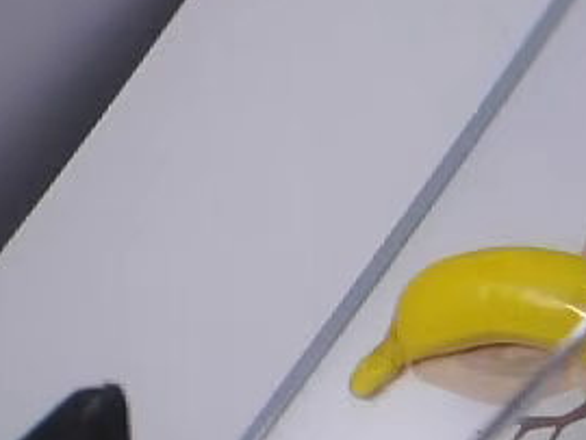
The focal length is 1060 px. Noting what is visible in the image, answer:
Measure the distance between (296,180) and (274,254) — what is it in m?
0.031

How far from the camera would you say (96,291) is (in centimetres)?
43.9

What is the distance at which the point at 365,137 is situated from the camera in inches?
16.36

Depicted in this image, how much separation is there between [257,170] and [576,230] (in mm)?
130

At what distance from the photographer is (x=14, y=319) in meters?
0.448

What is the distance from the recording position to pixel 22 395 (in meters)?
0.437

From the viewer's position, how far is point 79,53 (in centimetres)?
47.3

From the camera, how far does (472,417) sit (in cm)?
37.1

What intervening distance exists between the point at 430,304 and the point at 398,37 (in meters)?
0.120

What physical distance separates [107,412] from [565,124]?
305 mm

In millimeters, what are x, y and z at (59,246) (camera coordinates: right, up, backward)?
(-97, -11, -450)

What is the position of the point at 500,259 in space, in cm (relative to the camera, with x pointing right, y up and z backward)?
(7.2, -1.4, -36.9)

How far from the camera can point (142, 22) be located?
48.0cm

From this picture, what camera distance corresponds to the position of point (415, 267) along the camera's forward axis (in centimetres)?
39.3

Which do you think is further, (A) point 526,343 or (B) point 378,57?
(B) point 378,57

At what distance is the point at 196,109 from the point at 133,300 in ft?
0.272

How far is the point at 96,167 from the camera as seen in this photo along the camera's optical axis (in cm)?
45.4

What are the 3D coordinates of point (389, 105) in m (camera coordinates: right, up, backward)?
(0.038, 0.045, -0.416)

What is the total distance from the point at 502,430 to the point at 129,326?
154mm
